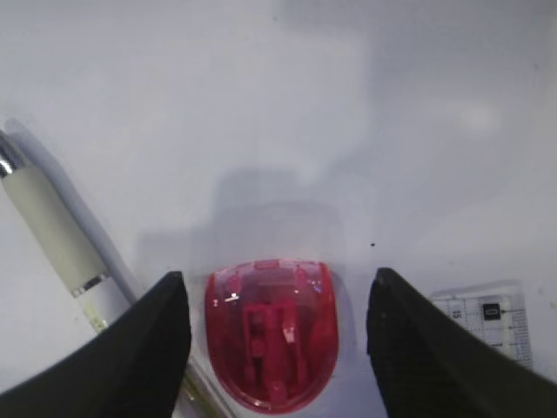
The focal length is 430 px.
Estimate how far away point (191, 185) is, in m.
0.134
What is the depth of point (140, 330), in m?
0.086
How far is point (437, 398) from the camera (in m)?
0.076
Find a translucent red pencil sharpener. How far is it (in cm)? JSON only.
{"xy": [270, 308], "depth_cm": 12.2}
